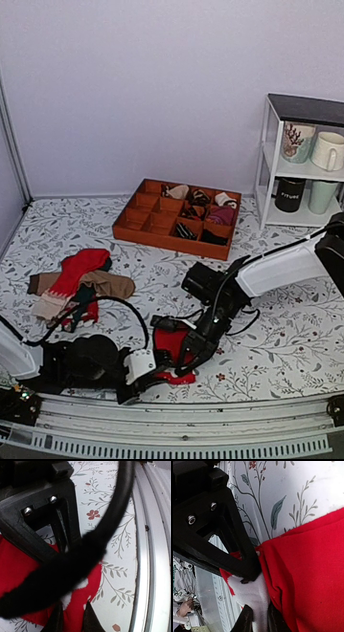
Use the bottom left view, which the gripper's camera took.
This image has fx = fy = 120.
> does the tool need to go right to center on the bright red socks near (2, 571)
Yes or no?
No
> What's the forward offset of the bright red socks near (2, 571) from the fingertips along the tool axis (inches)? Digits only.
1.5
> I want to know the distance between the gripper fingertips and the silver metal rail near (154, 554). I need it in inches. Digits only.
4.1
